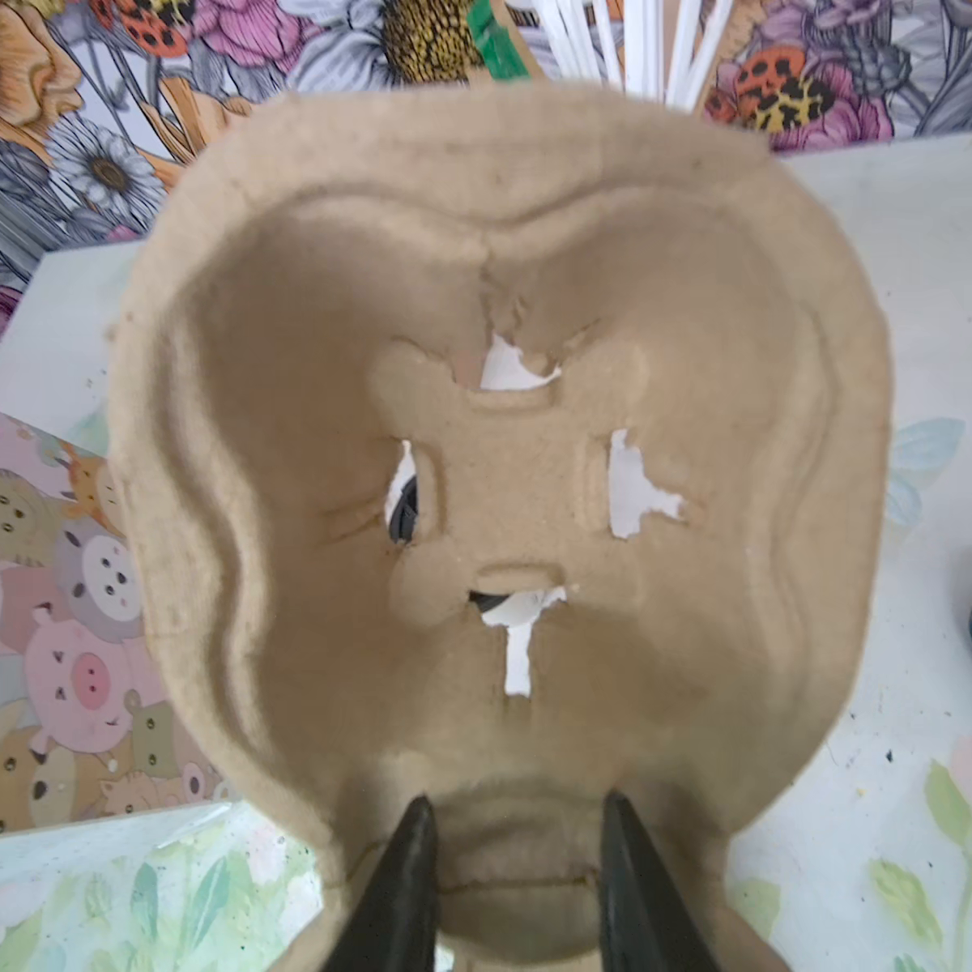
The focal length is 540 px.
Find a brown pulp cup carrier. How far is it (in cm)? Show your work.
Pixel: (375, 231)
Edge pixels: (128, 527), (879, 527)
Size in pixels = 879 - 128 = 751 px
True size ≈ 10.3 cm
Depth = focal length × true size / size in pixels = 540 × 10.3 / 751 = 7.4 cm
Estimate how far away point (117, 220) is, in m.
0.691
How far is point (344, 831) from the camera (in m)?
0.090
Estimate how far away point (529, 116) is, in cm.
6.3
